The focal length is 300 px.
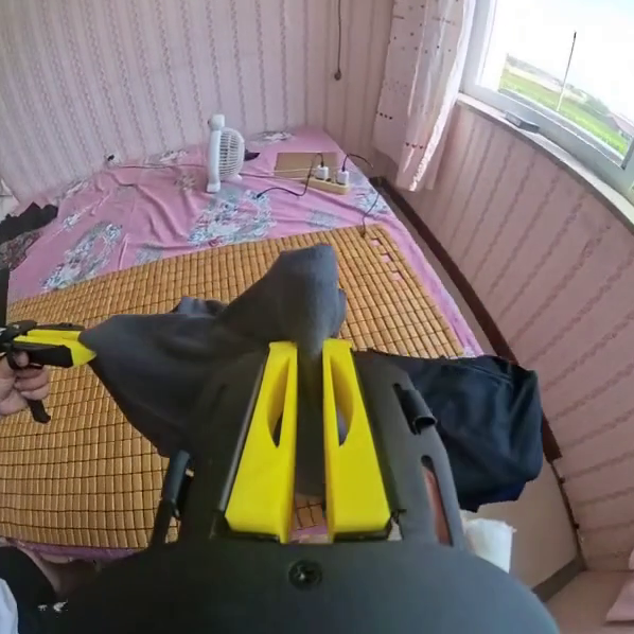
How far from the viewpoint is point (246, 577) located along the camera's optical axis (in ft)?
0.128

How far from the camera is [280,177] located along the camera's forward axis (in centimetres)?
115.2

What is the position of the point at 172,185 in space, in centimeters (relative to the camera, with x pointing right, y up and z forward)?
(-61.6, 57.8, 113.0)

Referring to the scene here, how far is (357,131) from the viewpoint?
170.3 cm

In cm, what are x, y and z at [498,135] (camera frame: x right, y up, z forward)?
(73.5, 74.6, 95.7)

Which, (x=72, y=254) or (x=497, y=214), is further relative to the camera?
(x=497, y=214)

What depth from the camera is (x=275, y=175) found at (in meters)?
1.167

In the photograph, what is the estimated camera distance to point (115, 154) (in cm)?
133.0

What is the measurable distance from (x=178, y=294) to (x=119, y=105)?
1.321 metres

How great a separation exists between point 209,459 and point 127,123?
189.0 cm

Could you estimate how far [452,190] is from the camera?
1.364m

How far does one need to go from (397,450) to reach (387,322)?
0.662m

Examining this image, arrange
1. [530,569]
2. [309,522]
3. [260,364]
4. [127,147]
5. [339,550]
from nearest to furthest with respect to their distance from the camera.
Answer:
[339,550]
[260,364]
[309,522]
[530,569]
[127,147]

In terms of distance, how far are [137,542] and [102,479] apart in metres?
0.148

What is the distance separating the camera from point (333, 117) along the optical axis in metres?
1.591

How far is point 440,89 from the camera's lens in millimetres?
1035

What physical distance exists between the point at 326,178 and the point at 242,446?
3.834 feet

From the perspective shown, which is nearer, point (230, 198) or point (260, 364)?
point (260, 364)

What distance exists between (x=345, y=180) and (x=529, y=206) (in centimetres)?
71.8

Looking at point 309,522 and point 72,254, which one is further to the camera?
point 72,254

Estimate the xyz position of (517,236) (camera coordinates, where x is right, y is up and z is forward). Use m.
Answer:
(0.813, 0.336, 1.034)

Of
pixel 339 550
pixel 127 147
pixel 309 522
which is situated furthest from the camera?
pixel 127 147

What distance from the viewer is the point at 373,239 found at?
3.011ft
